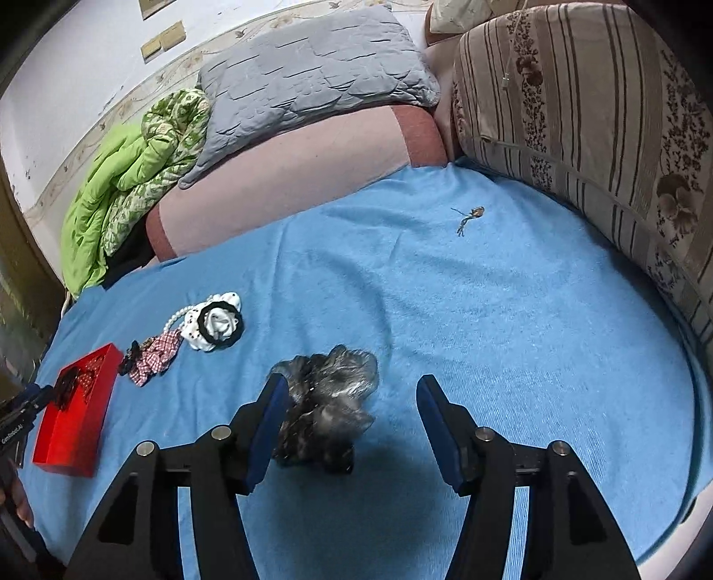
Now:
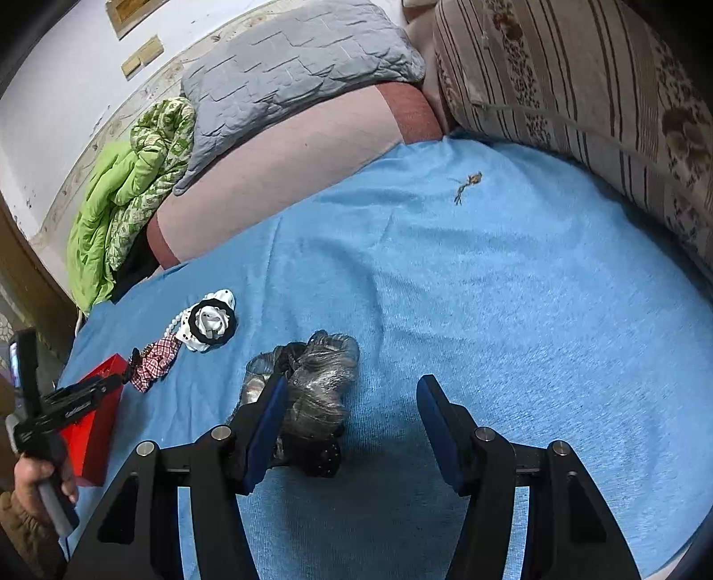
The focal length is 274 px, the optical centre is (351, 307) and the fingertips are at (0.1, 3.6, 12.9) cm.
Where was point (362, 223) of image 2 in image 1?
[370, 244]
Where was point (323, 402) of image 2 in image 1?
[350, 409]
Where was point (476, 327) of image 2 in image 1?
[472, 352]
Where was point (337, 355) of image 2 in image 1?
[362, 369]
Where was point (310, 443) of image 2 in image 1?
[333, 444]
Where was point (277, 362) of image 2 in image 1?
[301, 370]
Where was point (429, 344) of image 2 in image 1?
[432, 363]
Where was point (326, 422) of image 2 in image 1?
[354, 426]
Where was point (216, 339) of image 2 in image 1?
[223, 341]
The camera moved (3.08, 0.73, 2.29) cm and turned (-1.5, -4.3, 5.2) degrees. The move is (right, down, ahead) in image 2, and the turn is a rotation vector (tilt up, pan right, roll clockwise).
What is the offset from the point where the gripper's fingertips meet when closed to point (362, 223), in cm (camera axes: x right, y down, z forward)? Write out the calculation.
Match in image 1: (370, 244)
Lens distortion: small
Without the rotation = (370, 244) rotated by (1.5, 4.3, -5.2) degrees = (385, 233)
Disparity in x = 385 − 362 = 23 px
Pixels from centre = 385 − 351 = 34 px
Depth = (focal length × move right − pixels from centre × move ahead) ÷ disparity = (274 × 3.08 − 34 × 2.29) ÷ 23 = (843.92 − 77.86) ÷ 23 = 766.06 ÷ 23 = 33.3 cm
Right of the camera ≈ 1.3 cm
Down from the camera ≈ -10.5 cm
Offset = (right, down, depth) − fingertips = (1.3, -10.5, 33.3) − (0.1, 3.6, 12.9) = (1.2, -14.1, 20.4) cm
Between the fingers? no
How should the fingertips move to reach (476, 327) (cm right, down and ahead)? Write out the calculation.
Match in image 1: (472, 352)
Lens distortion: too large to triangulate
Depth by eye ≈ 17.8 cm
Right of the camera ≈ 8.7 cm
Down from the camera ≈ 1.4 cm
Offset = (right, down, depth) − fingertips = (8.7, 1.4, 17.8) − (0.1, 3.6, 12.9) = (8.6, -2.2, 4.9) cm
Between the fingers? no
